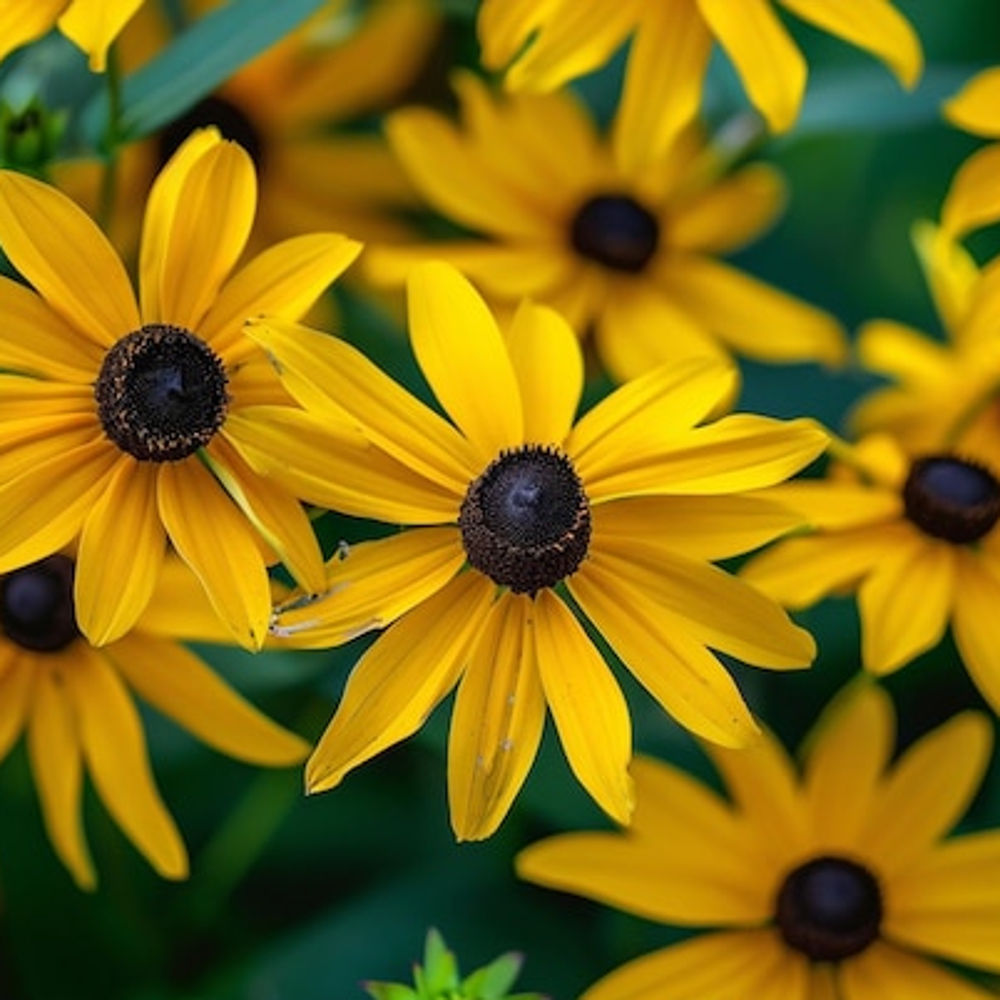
the surface at <856, 722> distance from the dark flower disc located at <526, 521> ... 8 centimetres
sensor-to-surface at <157, 299> distance ... 40 centimetres
lens-to-dark flower disc located at <526, 521> distance ... 40 centimetres
